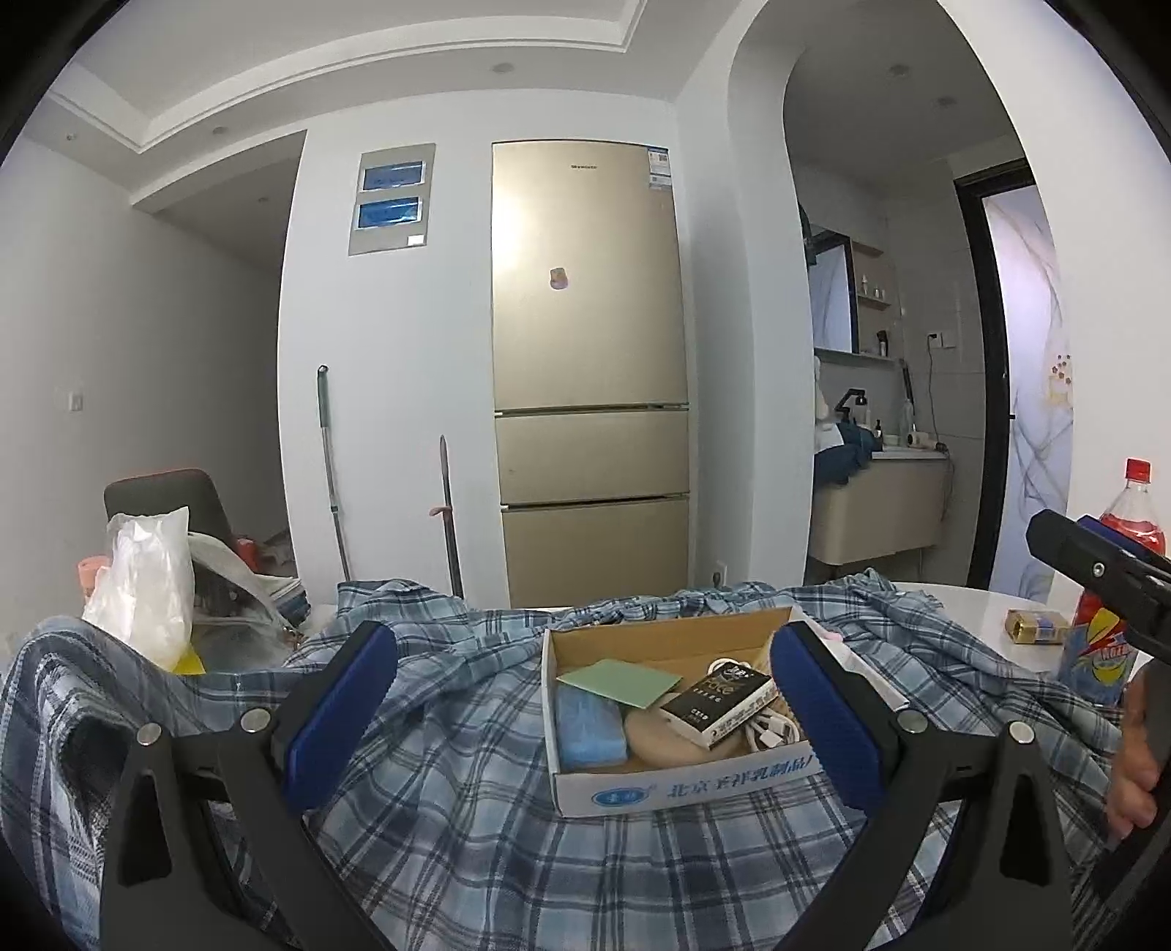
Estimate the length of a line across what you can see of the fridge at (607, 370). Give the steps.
Physical span ≈ 51.1 cm
Edges: (494, 375), (685, 368)
Apparent span = √((685 − 494)² + (375 − 368)²) = 191 px
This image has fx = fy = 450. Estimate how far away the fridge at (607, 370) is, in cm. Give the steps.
Distance from the camera = focal length × physical span ÷ apparent span = 450 × 51.1 ÷ 191 = 120.4 cm
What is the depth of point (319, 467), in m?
1.538
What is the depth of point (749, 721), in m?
0.263
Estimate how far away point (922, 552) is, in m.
1.792
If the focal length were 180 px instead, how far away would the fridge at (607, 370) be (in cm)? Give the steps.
Distance from the camera = focal length × physical span ÷ apparent span = 180 × 51.1 ÷ 191 = 48.2 cm
